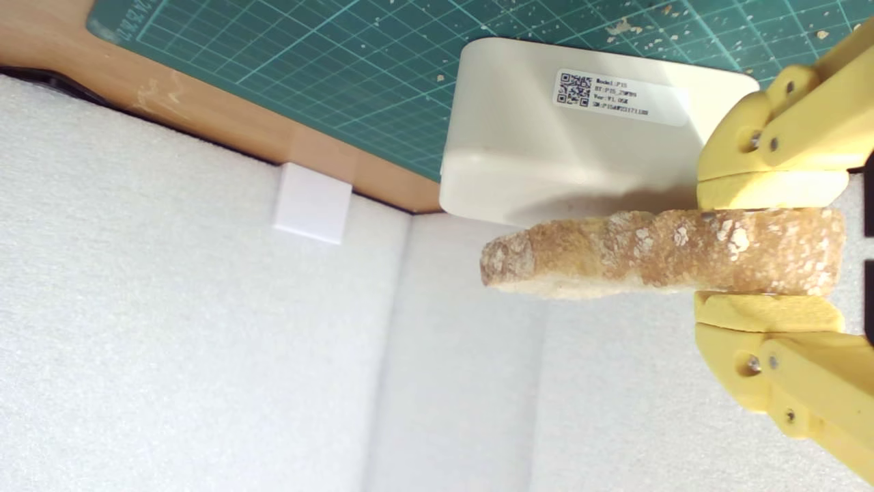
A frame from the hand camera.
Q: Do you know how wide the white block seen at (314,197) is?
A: 7.9cm
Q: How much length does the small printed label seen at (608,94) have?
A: 6.2cm
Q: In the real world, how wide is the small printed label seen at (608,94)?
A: 1.8cm
